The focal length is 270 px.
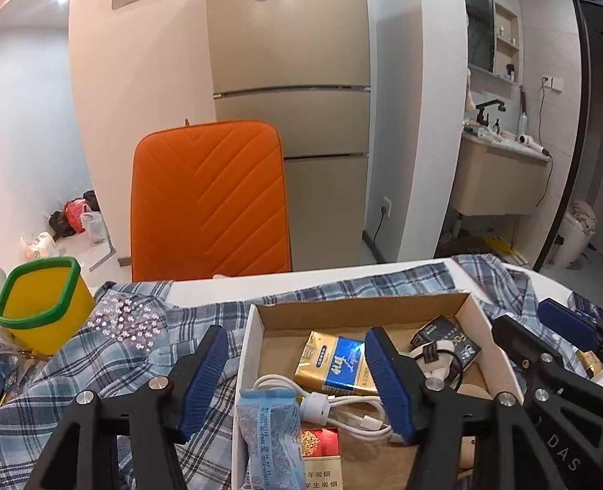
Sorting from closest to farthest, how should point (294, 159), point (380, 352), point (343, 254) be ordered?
point (380, 352)
point (294, 159)
point (343, 254)

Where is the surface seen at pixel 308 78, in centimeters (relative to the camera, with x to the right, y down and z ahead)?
(2.4, -52.5, 72.9)

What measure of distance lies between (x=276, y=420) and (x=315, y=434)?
44mm

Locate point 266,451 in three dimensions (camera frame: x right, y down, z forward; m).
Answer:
(-0.020, 0.121, 0.123)

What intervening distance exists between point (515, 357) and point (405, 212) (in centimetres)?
115.1

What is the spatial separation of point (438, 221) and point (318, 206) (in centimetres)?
64.7

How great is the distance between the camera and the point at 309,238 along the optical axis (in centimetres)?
105.7

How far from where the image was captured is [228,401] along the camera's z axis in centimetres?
20.5

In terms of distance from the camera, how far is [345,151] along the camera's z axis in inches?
34.86

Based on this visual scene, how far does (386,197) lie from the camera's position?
133.8 centimetres

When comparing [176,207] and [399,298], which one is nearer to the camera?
[399,298]

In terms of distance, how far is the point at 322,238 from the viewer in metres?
1.067

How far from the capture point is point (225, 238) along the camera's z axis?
52.2 centimetres

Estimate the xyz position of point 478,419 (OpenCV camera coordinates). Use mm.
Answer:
(54, 51, 55)

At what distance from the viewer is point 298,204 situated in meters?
0.970

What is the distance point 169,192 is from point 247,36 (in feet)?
1.818

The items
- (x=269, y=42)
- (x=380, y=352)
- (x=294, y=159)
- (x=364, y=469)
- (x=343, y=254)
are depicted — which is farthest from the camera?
(x=343, y=254)

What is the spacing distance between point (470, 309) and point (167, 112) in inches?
56.44

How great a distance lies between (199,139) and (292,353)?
0.420m

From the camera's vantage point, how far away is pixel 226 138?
45.5cm

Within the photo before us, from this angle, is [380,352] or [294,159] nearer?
[380,352]

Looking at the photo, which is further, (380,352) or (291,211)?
(291,211)

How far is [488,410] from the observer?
0.056 metres
